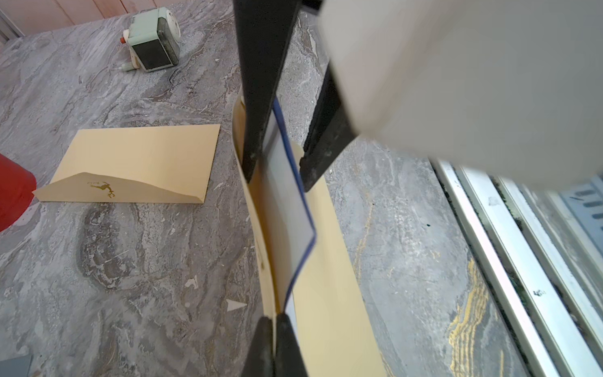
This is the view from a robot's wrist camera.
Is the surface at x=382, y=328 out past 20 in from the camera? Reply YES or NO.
NO.

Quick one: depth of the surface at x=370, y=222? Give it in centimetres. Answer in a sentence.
The surface at x=370, y=222 has a depth from the camera of 27.8 cm.

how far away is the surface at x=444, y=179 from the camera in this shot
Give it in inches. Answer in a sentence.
Looking through the camera, the surface at x=444, y=179 is about 11.6 in away.

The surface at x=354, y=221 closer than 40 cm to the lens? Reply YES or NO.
YES.

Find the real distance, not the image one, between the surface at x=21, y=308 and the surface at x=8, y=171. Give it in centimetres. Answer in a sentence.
A string stretched from the surface at x=21, y=308 to the surface at x=8, y=171 would measure 15.1 cm.

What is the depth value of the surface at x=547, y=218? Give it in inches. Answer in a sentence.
From the viewpoint of this photo, the surface at x=547, y=218 is 10.5 in away.

